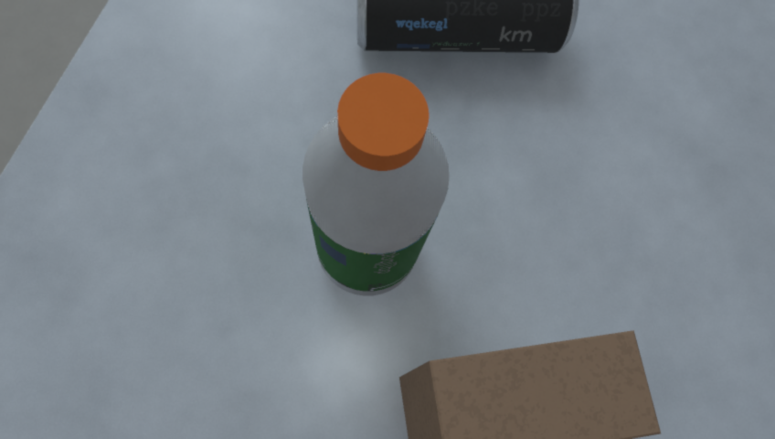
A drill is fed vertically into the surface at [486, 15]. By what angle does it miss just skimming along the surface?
around 46°
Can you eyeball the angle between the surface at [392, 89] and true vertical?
around 90°
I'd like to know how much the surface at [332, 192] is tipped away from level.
around 63°
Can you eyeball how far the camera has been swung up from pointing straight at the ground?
around 18°
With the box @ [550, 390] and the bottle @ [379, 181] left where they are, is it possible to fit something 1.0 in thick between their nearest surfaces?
yes
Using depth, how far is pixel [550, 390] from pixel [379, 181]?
around 3.7 in
